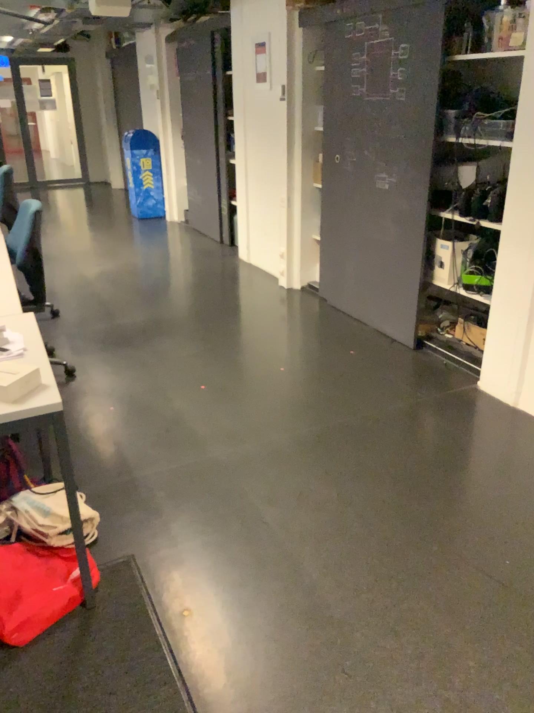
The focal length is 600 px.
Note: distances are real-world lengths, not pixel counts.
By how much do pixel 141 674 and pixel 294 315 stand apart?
296 cm

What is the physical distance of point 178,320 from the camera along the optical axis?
4.24m

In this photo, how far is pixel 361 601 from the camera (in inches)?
73.2

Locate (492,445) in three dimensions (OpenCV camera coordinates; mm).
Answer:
(1013, 433, 2664)

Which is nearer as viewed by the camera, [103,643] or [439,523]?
[103,643]

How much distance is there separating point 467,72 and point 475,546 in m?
2.73

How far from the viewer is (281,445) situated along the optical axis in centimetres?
272

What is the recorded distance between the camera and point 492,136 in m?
3.04

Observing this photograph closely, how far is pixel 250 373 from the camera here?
3426 millimetres

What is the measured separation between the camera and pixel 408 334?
12.1ft

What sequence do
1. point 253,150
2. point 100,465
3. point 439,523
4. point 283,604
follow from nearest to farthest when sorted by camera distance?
1. point 283,604
2. point 439,523
3. point 100,465
4. point 253,150

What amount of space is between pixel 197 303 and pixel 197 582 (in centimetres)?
286

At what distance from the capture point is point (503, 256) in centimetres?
293

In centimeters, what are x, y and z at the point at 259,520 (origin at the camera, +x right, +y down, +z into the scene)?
(-3, 64, 223)

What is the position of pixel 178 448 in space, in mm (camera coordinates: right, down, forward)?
(-398, 451, 2699)

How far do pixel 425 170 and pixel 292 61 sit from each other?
1.64 metres

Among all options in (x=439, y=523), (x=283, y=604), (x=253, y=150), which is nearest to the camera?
(x=283, y=604)

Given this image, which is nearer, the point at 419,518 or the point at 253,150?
the point at 419,518

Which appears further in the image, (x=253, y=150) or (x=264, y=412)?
(x=253, y=150)

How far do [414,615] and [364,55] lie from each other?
311 cm

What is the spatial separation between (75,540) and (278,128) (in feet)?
11.6

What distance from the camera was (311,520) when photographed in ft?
7.30

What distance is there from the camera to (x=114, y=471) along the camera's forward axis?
8.34 feet
